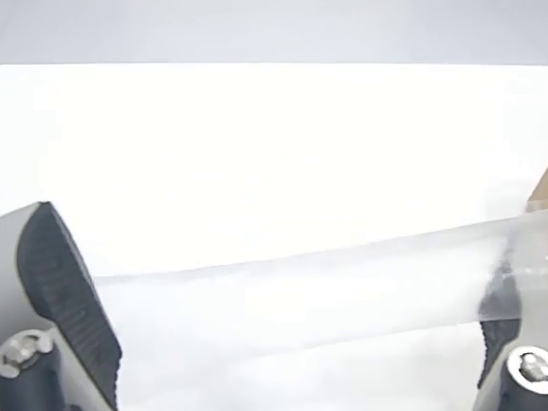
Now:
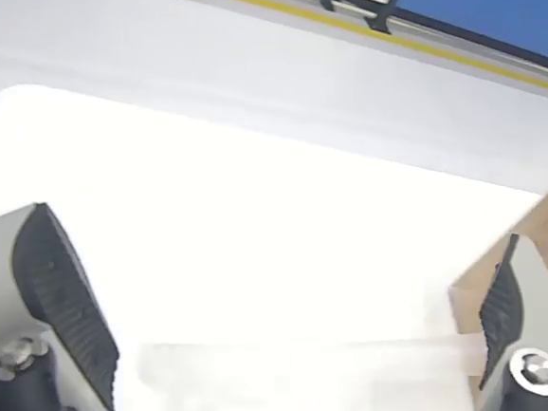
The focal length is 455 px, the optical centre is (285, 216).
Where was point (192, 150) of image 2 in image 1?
[157, 98]
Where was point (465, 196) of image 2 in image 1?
[538, 86]
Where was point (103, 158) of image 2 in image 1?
[45, 126]
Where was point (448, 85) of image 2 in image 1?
[518, 6]
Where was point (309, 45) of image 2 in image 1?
[351, 0]
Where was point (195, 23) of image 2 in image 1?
[227, 8]
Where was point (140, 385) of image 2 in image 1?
hidden
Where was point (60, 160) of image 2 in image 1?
out of view
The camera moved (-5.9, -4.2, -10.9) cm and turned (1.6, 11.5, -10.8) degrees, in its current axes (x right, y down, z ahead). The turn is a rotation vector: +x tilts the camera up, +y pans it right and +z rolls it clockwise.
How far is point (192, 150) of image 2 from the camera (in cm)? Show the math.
In image 1: (157, 98)
Lens distortion: small
Without the rotation = (157, 98) rotated by (-1.6, -11.5, 10.8) degrees = (79, 71)
Disparity in x = 79 - 192 = -113 px
Pixels from centre = 79 - 285 = -206 px
Depth = (focal length * move right - pixels from centre * move ahead) / disparity = (455 * (-5.9) - (-206) * (-10.9)) / (-113) = (-2684.5 - 2245.4) / (-113) = -4929.9 / (-113) = 43.6 cm
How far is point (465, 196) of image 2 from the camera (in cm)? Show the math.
In image 1: (538, 86)
Lens distortion: small
Without the rotation = (538, 86) rotated by (-1.6, -11.5, 10.8) degrees = (445, 147)
Disparity in y = 147 - 196 = -49 px
Pixels from centre = 147 - 216 = -69 px
Depth = (focal length * move down - pixels from centre * move ahead) / disparity = (455 * (-4.2) - (-69) * (-10.9)) / (-49) = (-1911 - 752.1) / (-49) = -2663.1 / (-49) = 54.3 cm
